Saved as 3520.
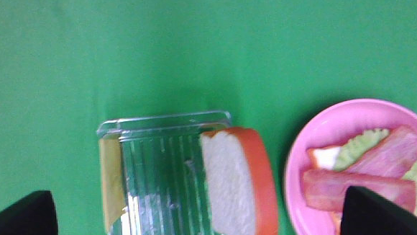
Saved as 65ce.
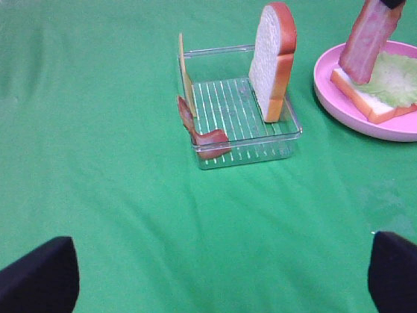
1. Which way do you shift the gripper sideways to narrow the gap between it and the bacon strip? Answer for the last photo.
Right.
